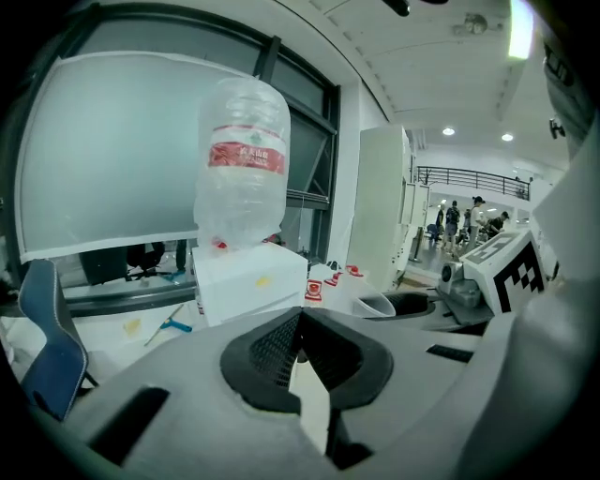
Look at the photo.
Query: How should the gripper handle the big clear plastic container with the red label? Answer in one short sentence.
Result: Grip it gently and steadily so the thin plastic isn't crushed or knocked over.
Query: Pixel [397, 237] or pixel [337, 198]: which one is nearer the camera?
Result: Pixel [397, 237]
Query: i need the depth for pixel [206, 259]
Result: 0.320 m
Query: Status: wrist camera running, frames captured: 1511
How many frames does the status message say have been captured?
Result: 1511 frames
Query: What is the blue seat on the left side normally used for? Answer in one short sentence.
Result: It is a chair, normally used for sitting on.
Query: If you stretched a string from the spot at [251, 281] straight to pixel [386, 154], how long would it be?
Result: 1.418 m
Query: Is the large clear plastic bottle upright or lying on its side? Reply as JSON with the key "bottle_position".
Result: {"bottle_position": "upright"}
Query: When you look at this picture and think about how far things are from the camera, which would you say is nearer, the spot at [251, 281] or pixel [341, 247]?
Result: The spot at [251, 281]
